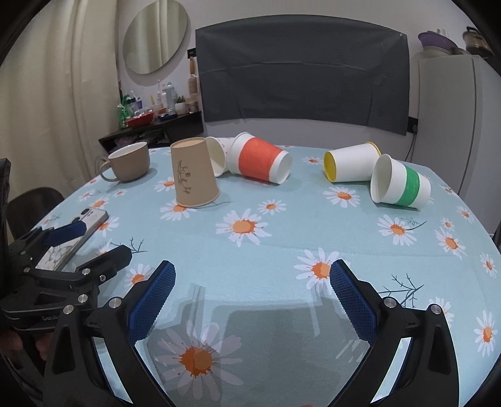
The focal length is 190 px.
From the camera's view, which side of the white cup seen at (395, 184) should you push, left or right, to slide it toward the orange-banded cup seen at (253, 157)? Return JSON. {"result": "right"}
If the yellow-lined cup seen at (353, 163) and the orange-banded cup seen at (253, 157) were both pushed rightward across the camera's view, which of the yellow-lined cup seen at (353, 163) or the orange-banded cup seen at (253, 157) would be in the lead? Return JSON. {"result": "the yellow-lined cup"}
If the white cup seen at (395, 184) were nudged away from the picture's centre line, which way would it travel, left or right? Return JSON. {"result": "right"}
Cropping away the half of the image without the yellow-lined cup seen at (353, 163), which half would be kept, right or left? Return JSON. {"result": "right"}
